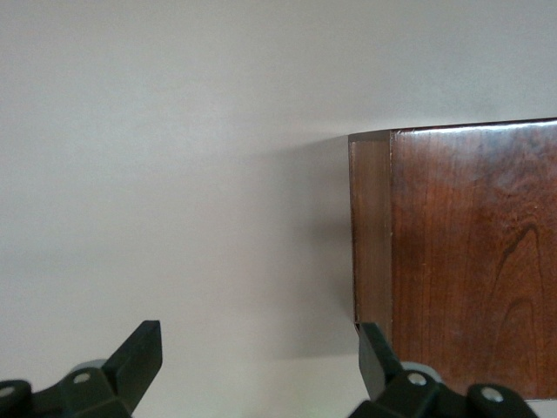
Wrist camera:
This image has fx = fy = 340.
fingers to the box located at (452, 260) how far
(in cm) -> 29.9
